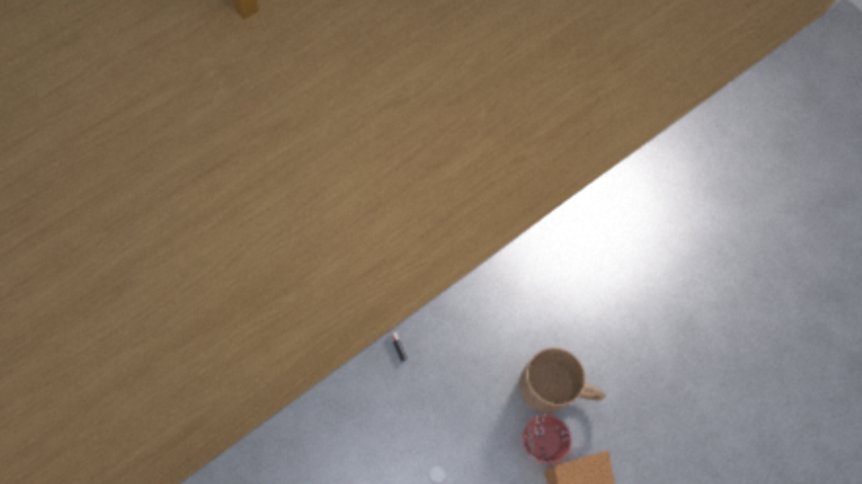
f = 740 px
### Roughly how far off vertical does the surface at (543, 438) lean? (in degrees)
About 88 deg

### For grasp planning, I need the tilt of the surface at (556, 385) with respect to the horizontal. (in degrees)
About 0 deg

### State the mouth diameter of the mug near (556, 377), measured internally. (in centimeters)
About 8 cm

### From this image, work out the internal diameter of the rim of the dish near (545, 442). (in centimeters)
About 6 cm

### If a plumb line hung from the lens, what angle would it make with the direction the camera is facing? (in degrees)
About 24 deg

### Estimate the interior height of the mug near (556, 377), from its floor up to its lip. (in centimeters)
About 6 cm

